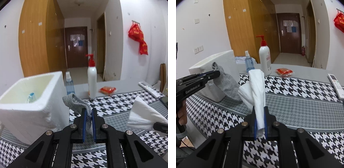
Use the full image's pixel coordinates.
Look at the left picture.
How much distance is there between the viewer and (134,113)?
0.133m

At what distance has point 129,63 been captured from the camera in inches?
49.55

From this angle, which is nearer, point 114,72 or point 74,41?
point 114,72

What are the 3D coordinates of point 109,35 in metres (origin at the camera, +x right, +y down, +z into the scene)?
(0.572, -1.142, 1.515)

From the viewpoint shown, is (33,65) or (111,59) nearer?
(33,65)

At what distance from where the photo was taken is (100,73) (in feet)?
9.496

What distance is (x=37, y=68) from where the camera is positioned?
1241 mm

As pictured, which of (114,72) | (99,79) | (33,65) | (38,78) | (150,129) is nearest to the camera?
(150,129)

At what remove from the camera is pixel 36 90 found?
0.245m

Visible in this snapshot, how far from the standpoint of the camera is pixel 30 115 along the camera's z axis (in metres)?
0.094

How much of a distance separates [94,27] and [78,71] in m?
1.962

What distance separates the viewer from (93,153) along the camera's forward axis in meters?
0.149

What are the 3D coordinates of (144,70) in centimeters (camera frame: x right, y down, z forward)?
(129.4, -32.5, 134.6)

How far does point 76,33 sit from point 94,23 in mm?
1060

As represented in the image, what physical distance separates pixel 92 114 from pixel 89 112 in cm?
1.6

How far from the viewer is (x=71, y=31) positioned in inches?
121.11

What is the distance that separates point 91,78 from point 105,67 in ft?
6.354
